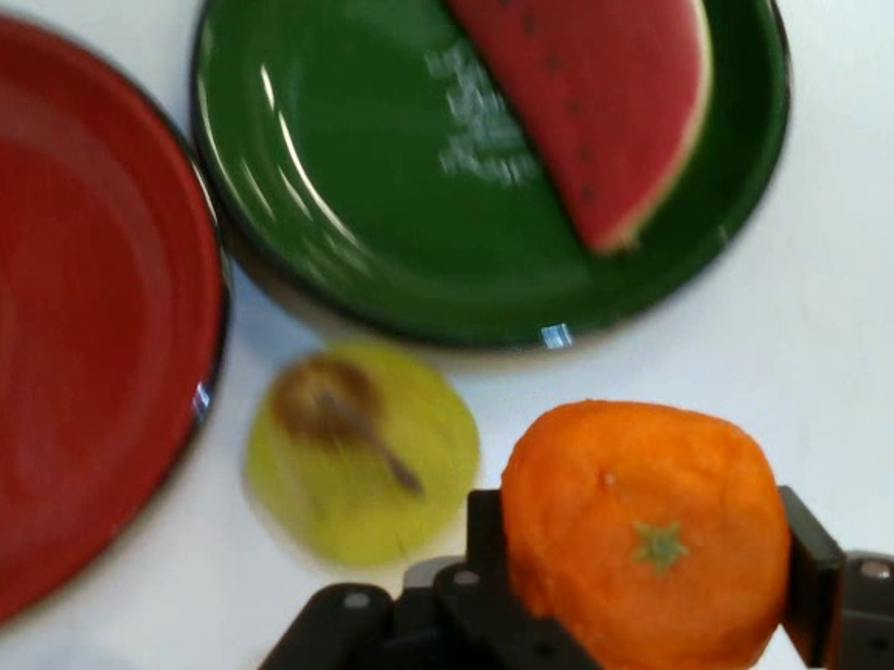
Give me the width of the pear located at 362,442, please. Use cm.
7.0 cm
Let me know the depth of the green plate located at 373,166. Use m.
0.370 m
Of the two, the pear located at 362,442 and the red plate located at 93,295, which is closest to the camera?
The pear
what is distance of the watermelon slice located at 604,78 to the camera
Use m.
0.349 m
